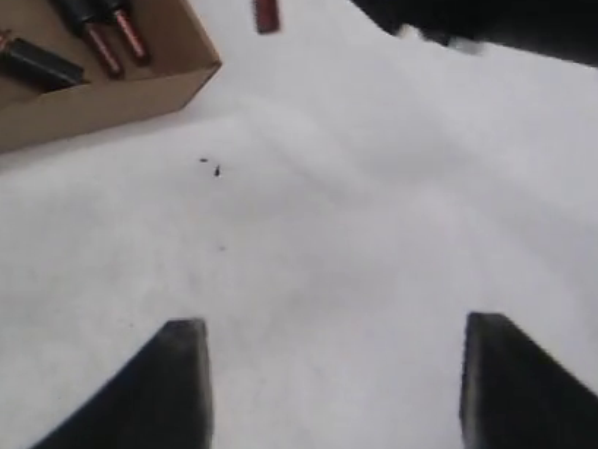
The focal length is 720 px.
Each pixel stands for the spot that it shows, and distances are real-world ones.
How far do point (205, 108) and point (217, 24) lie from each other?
5.9cm

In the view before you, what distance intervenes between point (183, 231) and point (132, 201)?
0.094 feet

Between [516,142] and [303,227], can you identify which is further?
[516,142]

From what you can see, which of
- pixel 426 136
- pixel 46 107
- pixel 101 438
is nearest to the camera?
pixel 101 438

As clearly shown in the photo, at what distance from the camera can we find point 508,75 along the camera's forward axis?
54.7cm

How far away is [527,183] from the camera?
0.51 metres

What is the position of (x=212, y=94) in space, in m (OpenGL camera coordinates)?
(-0.047, 0.071, -0.392)

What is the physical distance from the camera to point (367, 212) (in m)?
0.42

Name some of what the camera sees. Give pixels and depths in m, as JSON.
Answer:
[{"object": "white cloth", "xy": [342, 217], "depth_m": 0.410}]

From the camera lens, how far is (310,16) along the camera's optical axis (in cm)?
45.5

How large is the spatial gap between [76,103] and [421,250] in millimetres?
220

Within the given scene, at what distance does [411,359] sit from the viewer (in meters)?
0.40

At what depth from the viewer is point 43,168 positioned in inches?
12.95

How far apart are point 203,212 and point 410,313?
133mm

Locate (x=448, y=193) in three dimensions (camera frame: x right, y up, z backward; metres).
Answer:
(0.097, 0.020, -0.464)

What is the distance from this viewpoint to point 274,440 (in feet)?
1.13

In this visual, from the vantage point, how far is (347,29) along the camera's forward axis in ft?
1.54

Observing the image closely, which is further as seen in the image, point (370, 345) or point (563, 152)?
point (563, 152)
